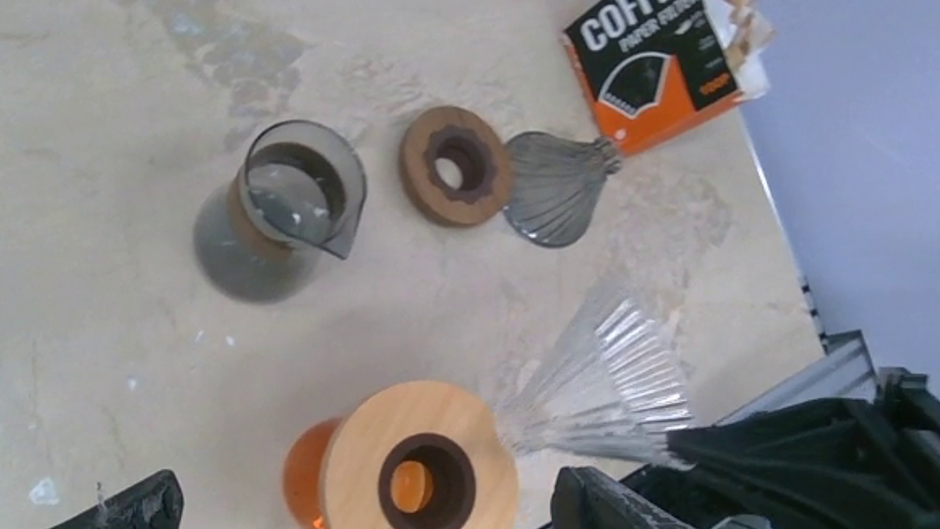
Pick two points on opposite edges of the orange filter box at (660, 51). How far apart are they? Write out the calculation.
Real size ≈ 12.9 cm
Endpoints: (582, 84), (714, 30)
Apparent size = √((714 − 582)² + (84 − 30)²) = 143 px
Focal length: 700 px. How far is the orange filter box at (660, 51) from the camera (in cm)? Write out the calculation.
Depth = focal length × real size ÷ apparent size = 700 × 12.9 ÷ 143 = 63.1 cm
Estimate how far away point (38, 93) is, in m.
0.457
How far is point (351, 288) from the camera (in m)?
0.539
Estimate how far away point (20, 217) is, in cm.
44.3
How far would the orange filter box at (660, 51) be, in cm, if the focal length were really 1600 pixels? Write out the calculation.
Depth = focal length × real size ÷ apparent size = 1600 × 12.9 ÷ 143 = 144.3 cm
